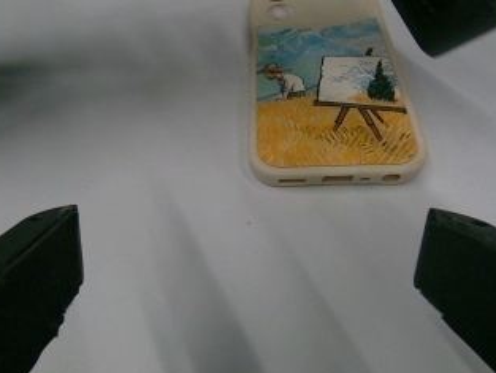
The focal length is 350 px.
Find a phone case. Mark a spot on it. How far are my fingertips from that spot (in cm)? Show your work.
Where the fingertips would meet: pixel (240, 210), depth ≈ 11.2 cm
Phone case: pixel (336, 130), depth ≈ 16.6 cm
Ahead = object depth − fingertip depth = 16.6 − 11.2 = 5.4 cm
Right of the fingertips ≈ 5.1 cm
Down from the fingertips ≈ -3.5 cm
Total distance = √(ahead² + right² + down²) = √(5.4² + 5.1² + (-3.5)²) = 8.2 cm
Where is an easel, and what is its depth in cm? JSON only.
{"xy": [373, 108], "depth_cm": 16.9}
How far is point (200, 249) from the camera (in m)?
0.157
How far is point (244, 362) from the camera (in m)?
0.130
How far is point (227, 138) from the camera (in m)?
0.189
